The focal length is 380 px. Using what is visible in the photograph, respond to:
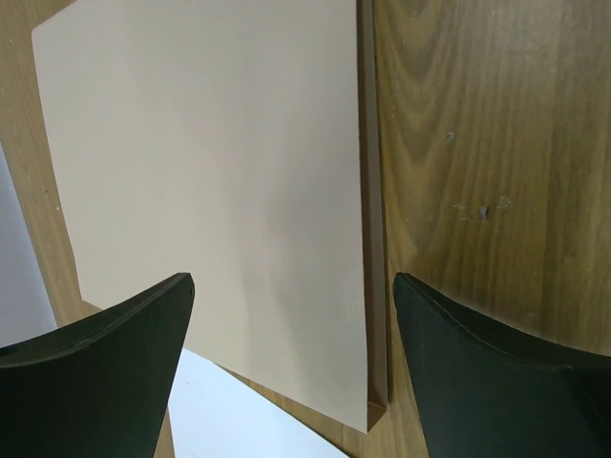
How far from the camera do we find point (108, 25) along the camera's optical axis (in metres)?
0.240

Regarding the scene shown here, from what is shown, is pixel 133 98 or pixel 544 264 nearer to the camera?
pixel 544 264

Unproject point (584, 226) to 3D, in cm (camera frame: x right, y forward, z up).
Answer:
(8.7, 11.6, 0.2)

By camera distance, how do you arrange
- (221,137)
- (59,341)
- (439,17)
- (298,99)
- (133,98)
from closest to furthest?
(59,341)
(439,17)
(298,99)
(221,137)
(133,98)

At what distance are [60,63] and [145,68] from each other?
0.120 metres

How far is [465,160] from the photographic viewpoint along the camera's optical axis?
0.132 m

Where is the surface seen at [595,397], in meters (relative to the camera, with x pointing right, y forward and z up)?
(0.038, 0.049, -0.022)

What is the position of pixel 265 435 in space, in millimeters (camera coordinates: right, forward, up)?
(-30, 262, -143)

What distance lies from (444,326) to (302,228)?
103 mm

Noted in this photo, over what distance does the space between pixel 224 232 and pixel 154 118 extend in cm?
8.8

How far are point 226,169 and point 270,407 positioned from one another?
15.9cm

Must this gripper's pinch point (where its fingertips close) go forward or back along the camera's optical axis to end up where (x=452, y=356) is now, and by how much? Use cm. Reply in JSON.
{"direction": "back", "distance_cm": 5.9}

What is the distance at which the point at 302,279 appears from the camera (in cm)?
19.7

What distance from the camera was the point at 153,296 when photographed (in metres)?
0.115

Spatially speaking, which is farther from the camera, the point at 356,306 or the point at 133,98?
the point at 133,98

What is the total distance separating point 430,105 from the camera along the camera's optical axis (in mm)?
134

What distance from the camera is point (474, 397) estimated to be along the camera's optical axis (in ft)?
0.261

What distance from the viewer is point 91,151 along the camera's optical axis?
0.299 m

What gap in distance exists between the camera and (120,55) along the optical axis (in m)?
0.241

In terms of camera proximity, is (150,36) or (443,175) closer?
(443,175)

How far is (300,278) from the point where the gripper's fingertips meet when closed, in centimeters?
4.9

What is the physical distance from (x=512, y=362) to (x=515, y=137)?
84 millimetres

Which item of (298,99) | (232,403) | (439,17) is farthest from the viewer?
(232,403)

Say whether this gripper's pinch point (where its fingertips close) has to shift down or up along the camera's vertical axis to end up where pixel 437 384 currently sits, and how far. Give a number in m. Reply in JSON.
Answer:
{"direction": "down", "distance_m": 0.022}

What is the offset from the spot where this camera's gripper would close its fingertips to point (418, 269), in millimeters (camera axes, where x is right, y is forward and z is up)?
(52, 6, 4)

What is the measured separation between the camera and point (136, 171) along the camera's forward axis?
0.874 feet
